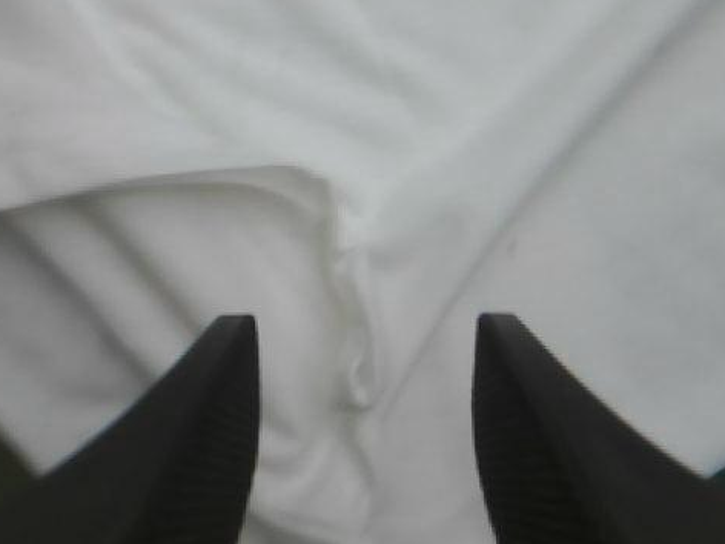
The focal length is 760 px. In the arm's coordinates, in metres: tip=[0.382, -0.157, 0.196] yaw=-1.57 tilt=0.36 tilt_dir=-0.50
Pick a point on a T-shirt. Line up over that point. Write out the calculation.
T-shirt: pixel (357, 252)
Where the gripper would land: (303, 255)
Error right in the image ≈ 0.016 m
Error up in the image ≈ 0.000 m
Image right, in the arm's axes = (cos(yaw), sin(yaw)) = (cos(-1.57), sin(-1.57)) = (0.001, -1.000)
Image up, in the arm's axes = (-sin(yaw), cos(yaw)) = (1.000, 0.001)
Move = error right · image right + error up · image up = 0.016 · (0.001, -1.000) + 0.000 · (1.000, 0.001) = (0.000, -0.016) m
New position = tip + move = (0.382, -0.157) + (0.000, -0.016) = (0.382, -0.173) m
Distance to move = √(0.000² + (-0.016)²) = 0.016 m
Lined up already (within 0.02 m)? 0.016 < 0.02, so yes
